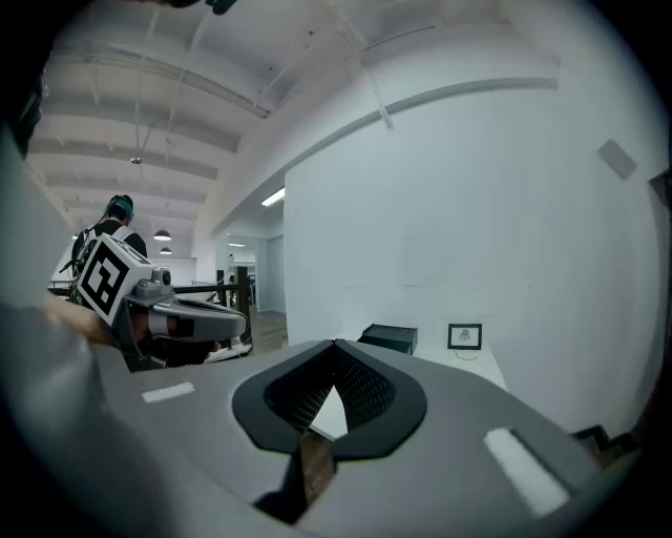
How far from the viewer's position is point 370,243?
83.5 cm

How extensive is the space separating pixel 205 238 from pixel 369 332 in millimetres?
4933

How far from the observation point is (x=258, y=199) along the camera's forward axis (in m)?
1.81

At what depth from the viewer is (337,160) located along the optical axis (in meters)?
0.97

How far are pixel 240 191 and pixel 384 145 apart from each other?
1.96m

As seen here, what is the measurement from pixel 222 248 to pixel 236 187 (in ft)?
7.81

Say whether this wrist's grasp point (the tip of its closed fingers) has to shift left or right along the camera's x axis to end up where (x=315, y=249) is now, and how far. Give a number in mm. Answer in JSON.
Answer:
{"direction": "left", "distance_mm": 139}

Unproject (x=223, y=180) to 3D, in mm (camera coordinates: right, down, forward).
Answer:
(-2341, -1757, 2622)

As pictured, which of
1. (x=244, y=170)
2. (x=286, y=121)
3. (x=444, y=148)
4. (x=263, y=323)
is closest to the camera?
(x=444, y=148)

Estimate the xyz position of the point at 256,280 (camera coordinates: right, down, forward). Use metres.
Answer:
(-2.272, 0.411, 4.206)

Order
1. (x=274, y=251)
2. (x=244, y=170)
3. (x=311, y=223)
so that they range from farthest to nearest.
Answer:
(x=274, y=251) → (x=244, y=170) → (x=311, y=223)

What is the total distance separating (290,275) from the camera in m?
1.22

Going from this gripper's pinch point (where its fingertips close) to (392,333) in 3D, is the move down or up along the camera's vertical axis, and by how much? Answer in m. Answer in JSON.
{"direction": "down", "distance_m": 0.264}

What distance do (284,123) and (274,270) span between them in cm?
365.7

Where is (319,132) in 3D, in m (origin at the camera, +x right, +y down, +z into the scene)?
(-0.133, -1.025, 1.013)

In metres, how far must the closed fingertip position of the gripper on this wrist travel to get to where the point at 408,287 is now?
0.70

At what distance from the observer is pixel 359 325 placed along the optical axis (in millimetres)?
860

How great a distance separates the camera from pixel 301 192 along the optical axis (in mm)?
1176

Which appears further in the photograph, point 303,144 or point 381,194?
point 303,144

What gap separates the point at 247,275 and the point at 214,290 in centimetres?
48.2

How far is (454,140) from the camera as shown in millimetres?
557

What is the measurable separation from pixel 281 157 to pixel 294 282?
1.18 m

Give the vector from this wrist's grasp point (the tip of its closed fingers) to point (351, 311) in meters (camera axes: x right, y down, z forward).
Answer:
(0.089, 0.213, 0.788)

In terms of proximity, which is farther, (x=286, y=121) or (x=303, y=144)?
(x=286, y=121)

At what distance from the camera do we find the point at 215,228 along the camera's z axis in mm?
2733

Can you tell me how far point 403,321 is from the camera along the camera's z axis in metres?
0.72

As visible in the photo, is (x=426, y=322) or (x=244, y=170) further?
(x=244, y=170)
